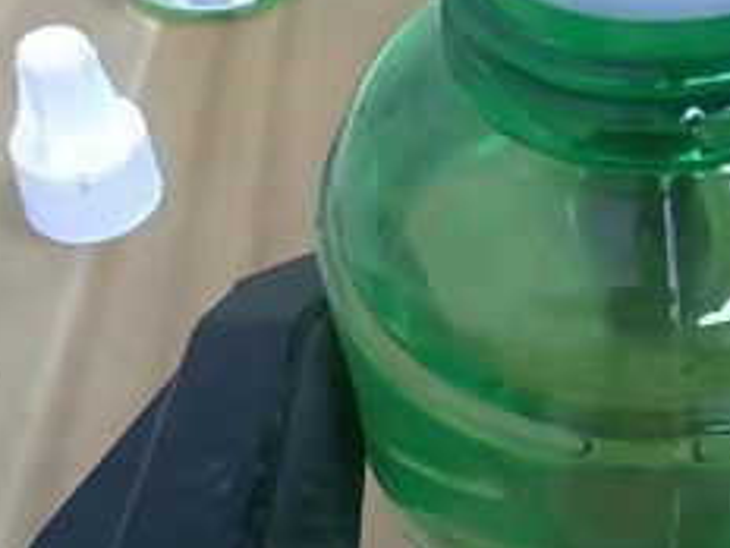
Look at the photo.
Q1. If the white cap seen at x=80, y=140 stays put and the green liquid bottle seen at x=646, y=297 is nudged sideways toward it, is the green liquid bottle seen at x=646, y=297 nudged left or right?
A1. Left.

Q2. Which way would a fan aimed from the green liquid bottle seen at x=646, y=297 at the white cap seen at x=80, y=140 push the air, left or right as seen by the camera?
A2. Left.

